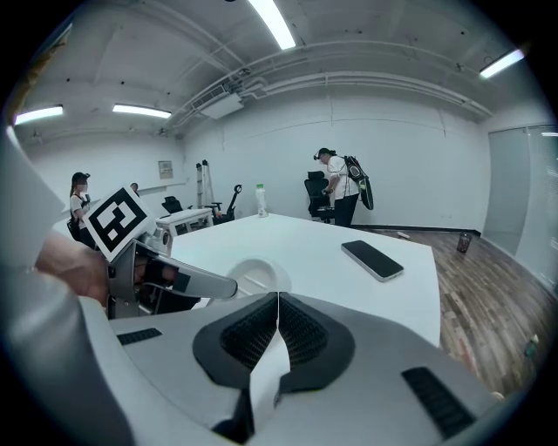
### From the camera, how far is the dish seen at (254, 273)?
roughly 0.18 m

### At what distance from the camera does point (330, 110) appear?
roughly 1.90 m

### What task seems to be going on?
Handling tabletop items with a gripper

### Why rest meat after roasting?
To keep its juices in

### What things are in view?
Phone, white dish, bottle, table, chairs, people, gripper, square marker

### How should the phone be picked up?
Gently, by its long edges

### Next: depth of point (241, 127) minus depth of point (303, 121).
roughly 0.41 m

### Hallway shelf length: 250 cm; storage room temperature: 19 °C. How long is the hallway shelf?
The hallway shelf is 250 cm long.

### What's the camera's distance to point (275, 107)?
roughly 2.17 m

